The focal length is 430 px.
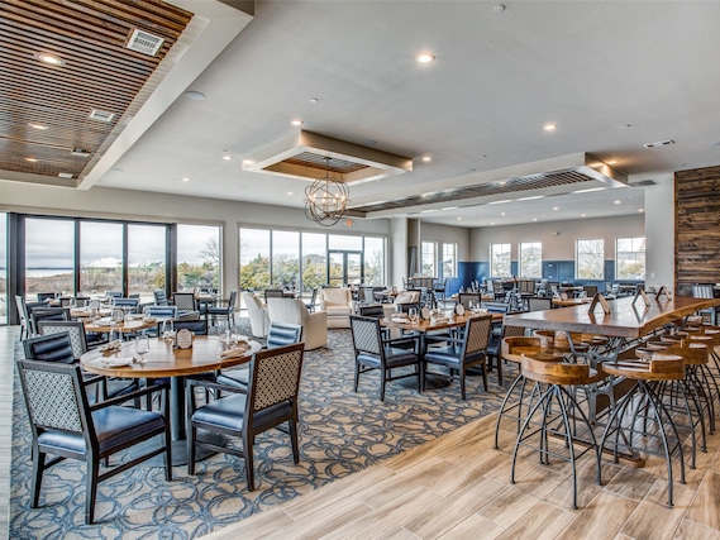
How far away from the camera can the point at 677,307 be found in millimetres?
4102

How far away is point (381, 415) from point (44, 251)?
9.85m

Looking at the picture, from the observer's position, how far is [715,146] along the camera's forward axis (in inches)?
271

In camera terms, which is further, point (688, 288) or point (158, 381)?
point (688, 288)

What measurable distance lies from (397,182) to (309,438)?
761 centimetres

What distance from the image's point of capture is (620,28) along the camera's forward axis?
348 cm

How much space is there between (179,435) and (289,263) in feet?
35.8

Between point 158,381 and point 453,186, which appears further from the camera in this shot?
point 453,186

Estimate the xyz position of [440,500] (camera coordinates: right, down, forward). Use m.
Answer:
(0.50, 1.43, 2.69)

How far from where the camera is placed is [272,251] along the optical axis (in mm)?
13865

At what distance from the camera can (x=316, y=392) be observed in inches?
197

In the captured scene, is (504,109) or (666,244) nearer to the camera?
(504,109)

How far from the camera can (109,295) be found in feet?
31.8

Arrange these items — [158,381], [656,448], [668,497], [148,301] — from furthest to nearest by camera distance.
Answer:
[148,301]
[158,381]
[656,448]
[668,497]

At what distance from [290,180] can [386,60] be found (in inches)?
225

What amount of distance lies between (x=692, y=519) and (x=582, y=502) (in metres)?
0.57

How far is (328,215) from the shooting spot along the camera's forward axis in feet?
25.8

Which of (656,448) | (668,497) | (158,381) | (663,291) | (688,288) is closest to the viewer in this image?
(668,497)

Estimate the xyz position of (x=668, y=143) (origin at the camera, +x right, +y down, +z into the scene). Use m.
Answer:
(4.85, -1.99, 6.76)

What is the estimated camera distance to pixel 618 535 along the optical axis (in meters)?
2.33

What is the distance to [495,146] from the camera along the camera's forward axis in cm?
706

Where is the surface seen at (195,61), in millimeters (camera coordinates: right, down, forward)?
(-1421, -1803, 3755)

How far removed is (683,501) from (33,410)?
402cm
